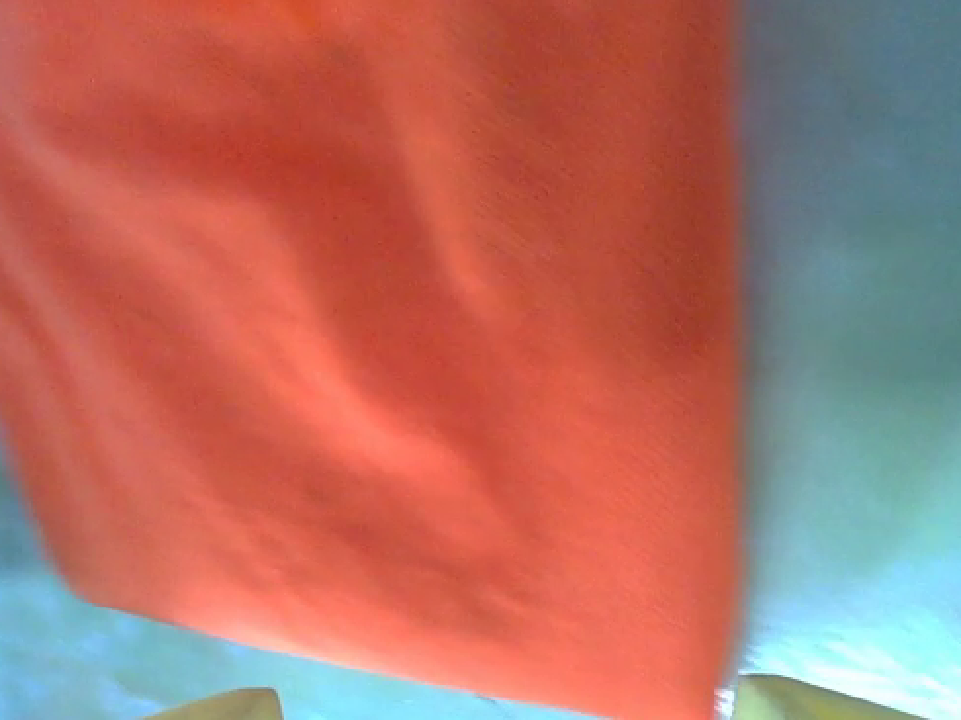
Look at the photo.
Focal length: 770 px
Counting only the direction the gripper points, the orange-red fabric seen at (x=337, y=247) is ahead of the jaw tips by 10cm.
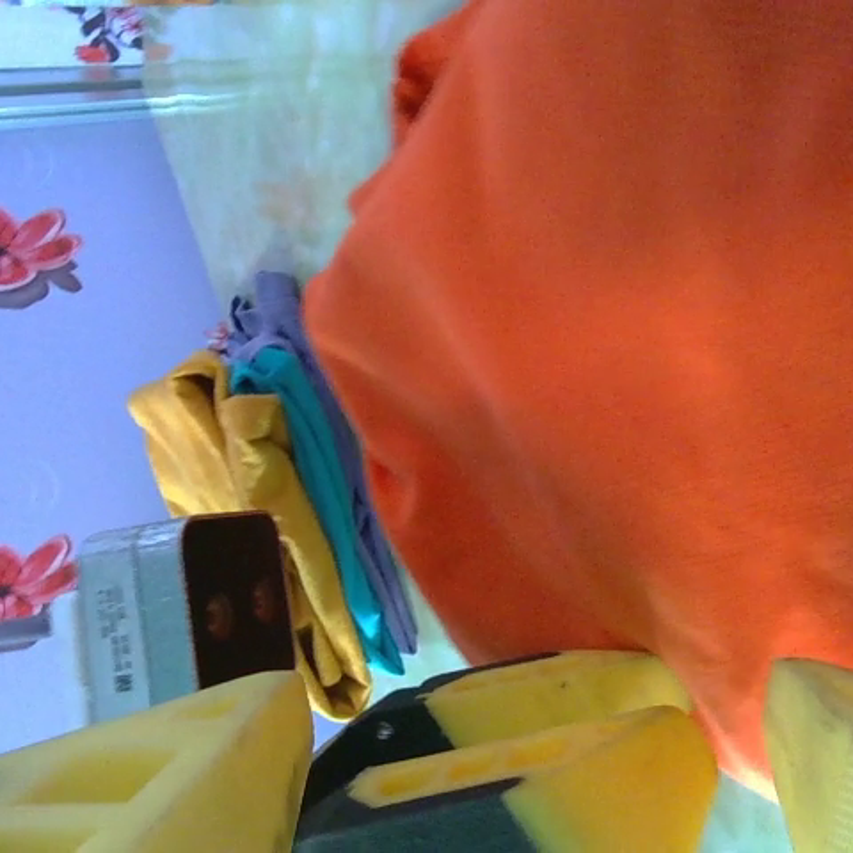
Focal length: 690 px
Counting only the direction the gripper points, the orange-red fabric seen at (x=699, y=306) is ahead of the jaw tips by 6cm.
